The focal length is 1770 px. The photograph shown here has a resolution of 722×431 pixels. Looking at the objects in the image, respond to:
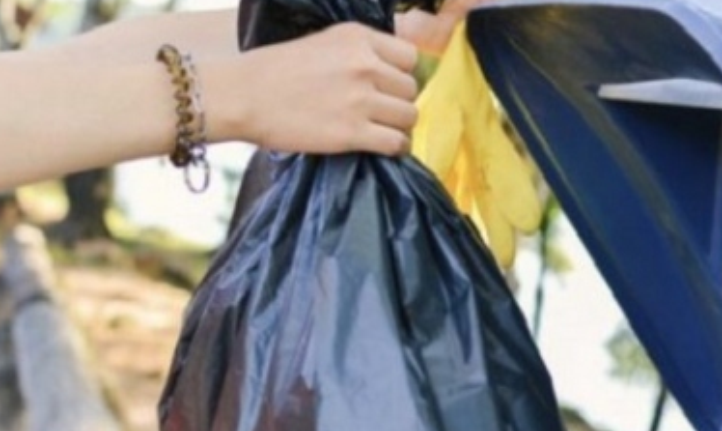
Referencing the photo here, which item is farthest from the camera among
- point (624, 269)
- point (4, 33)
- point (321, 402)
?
point (4, 33)

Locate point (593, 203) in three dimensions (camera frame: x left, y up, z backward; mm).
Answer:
(-240, 12, -1815)

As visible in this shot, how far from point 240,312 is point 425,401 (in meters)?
0.23

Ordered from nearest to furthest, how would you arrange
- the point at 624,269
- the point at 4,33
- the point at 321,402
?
the point at 321,402 < the point at 624,269 < the point at 4,33

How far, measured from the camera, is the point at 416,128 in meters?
1.88

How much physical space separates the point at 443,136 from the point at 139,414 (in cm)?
619

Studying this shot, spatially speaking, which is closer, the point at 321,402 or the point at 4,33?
the point at 321,402

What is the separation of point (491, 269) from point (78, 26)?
13.3 metres

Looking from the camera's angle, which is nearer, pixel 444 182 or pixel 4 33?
pixel 444 182

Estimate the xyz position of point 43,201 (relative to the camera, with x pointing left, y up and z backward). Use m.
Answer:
(3.19, 0.14, -18.00)

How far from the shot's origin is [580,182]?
71.6 inches

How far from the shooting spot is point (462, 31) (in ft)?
6.03

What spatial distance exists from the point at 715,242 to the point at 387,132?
1.07 feet

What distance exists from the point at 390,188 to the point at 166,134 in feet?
0.74

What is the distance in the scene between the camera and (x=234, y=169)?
10.5m

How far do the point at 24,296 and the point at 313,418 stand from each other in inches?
274

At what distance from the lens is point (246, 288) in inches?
66.6

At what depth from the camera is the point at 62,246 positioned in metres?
14.1

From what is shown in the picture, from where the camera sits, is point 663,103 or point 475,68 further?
point 475,68

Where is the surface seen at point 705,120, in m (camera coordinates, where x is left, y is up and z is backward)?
(-0.32, 0.09, -1.61)

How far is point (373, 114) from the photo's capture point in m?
1.64

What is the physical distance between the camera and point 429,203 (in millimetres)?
1691

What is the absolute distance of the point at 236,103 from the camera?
160 cm
